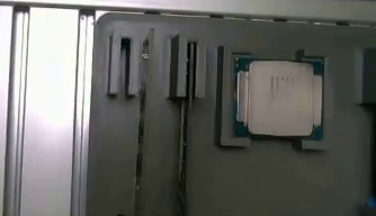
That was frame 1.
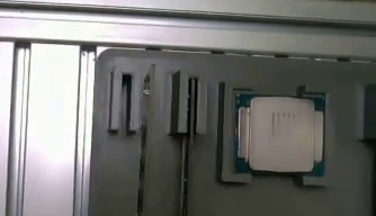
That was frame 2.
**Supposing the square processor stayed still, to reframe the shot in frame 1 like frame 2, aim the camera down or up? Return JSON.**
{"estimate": "up"}

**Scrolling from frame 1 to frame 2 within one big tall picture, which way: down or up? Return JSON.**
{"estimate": "up"}

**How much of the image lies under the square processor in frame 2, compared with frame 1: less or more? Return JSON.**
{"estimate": "less"}

